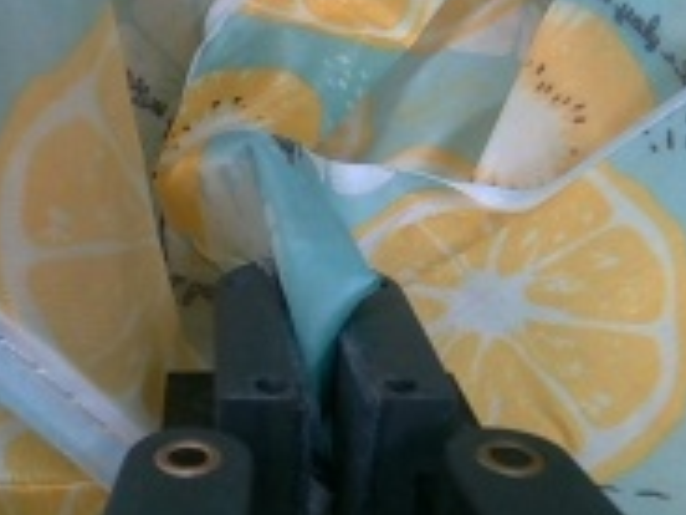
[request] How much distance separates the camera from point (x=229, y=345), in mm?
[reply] It's roughly 86 mm from the lens.
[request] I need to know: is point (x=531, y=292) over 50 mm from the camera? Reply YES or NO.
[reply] YES
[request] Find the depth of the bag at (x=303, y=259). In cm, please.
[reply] The depth is 9.8 cm.
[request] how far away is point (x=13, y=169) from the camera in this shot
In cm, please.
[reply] Approximately 8.3 cm.
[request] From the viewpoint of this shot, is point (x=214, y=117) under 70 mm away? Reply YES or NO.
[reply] NO
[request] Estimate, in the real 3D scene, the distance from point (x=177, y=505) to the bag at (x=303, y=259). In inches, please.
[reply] I'd say 1.6 in.
